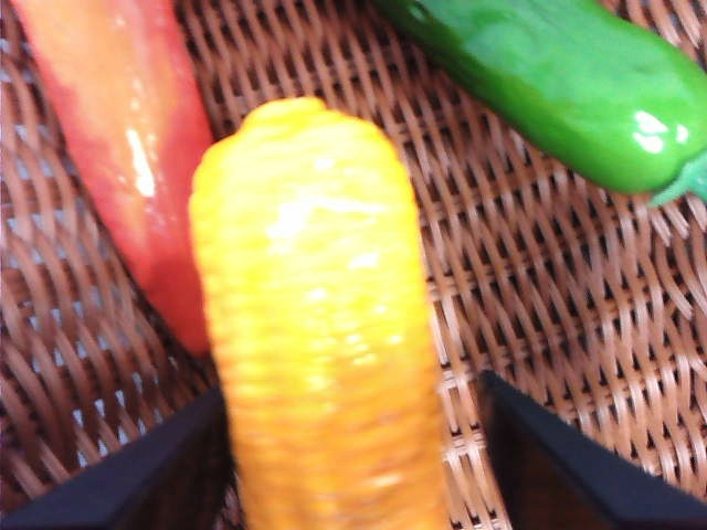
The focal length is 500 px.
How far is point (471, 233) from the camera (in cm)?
14.0
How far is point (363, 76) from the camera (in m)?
0.140
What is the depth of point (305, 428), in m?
0.093
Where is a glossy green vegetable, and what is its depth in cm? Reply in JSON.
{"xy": [563, 88], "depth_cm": 11.0}
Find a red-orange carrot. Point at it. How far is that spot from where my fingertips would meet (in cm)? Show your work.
Where the fingertips would meet: at (365, 386), depth ≈ 12.3 cm
Red-orange carrot: at (122, 144), depth ≈ 11.1 cm
Forward = object depth - fingertip depth = 11.1 - 12.3 = -1.2 cm
Right of the fingertips ≈ -5.4 cm
Down from the fingertips ≈ -5.6 cm
Total distance = √(forward² + right² + down²) = √((-1.2)² + (-5.4)² + (-5.6)²) = 7.9 cm
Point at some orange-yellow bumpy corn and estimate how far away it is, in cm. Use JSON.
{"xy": [320, 331], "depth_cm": 9.2}
